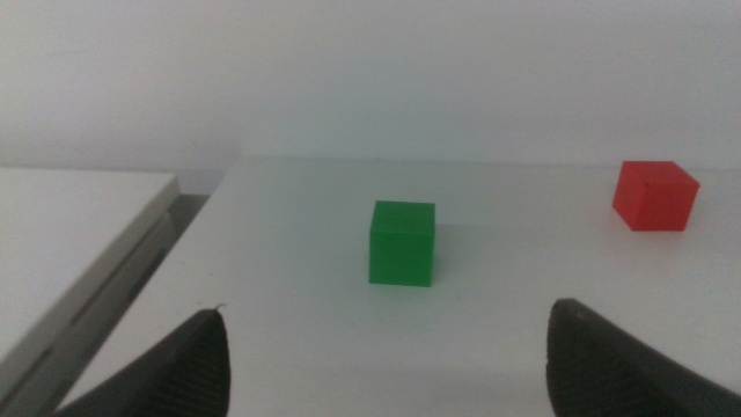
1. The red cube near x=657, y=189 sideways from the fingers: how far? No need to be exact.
0.26 m right
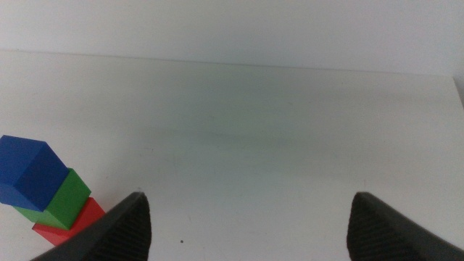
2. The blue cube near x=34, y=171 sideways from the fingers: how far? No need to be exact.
0.19 m left
